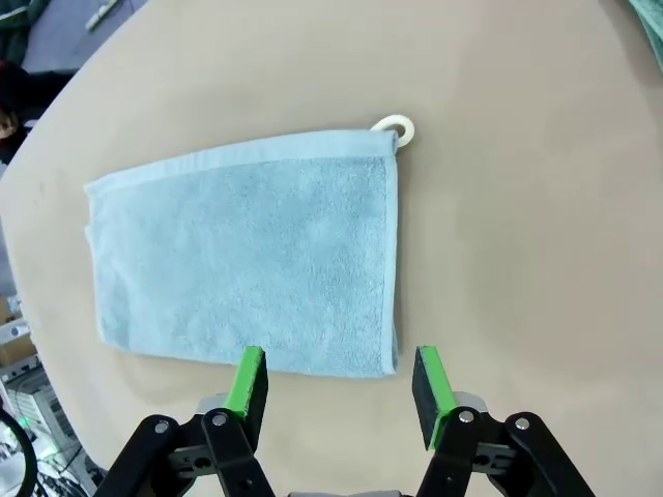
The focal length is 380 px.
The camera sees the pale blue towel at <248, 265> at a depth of 0.30 metres.
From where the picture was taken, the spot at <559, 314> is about 0.21 metres away.
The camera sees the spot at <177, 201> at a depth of 0.31 metres.
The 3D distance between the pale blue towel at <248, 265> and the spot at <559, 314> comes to 0.23 metres.
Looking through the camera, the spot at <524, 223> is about 0.21 metres away.
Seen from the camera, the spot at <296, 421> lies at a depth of 0.32 metres.
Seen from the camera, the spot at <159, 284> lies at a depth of 0.35 metres.
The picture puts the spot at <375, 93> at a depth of 0.23 metres.
